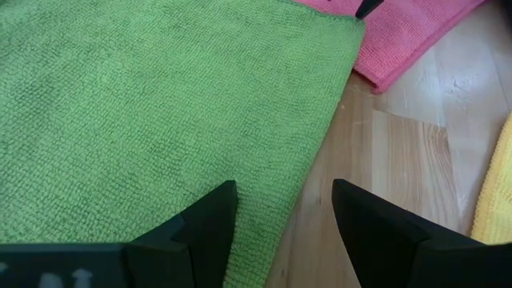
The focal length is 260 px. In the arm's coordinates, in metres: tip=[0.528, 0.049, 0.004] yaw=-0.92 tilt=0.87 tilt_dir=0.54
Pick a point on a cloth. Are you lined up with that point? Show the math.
Cloth: pixel (408, 24)
Going straight down, the gripper lands at: (281, 193)
Gap right in the picture ~ 0.088 m
Gap up in the picture ~ 0.116 m
Picture right, in the arm's axes = (cos(yaw), sin(yaw)) = (cos(-0.92), sin(-0.92)) = (0.606, -0.796)
Picture up, in the arm's axes = (-sin(yaw), cos(yaw)) = (0.796, 0.606)
Move = gap right * picture right + gap up * picture up = 0.088 * (0.606, -0.796) + 0.116 * (0.796, 0.606) = (0.146, 0.000) m
Goal = tip + move = (0.528, 0.049) + (0.146, 0.000) = (0.674, 0.049) m
Distance to move = sqrt(0.146**2 + 0.000**2) = 0.146 m
Lined up (within 0.02 m)? 0.146 >= 0.02, so no
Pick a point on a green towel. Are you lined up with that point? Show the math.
Green towel: pixel (170, 95)
Going straight down, the gripper lands at: (281, 193)
Gap right in the picture ~ -0.053 m
Gap up in the picture ~ 0.046 m
Picture right, in the arm's axes = (cos(yaw), sin(yaw)) = (cos(-0.92), sin(-0.92)) = (0.606, -0.796)
Picture up, in the arm's axes = (-sin(yaw), cos(yaw)) = (0.796, 0.606)
Move = gap right * picture right + gap up * picture up = -0.053 * (0.606, -0.796) + 0.046 * (0.796, 0.606) = (0.004, 0.070) m
Goal = tip + move = (0.528, 0.049) + (0.004, 0.070) = (0.532, 0.119) m
Distance to move = sqrt(0.004**2 + 0.070**2) = 0.070 m
Lined up (within 0.02 m)? 0.070 >= 0.02, so no
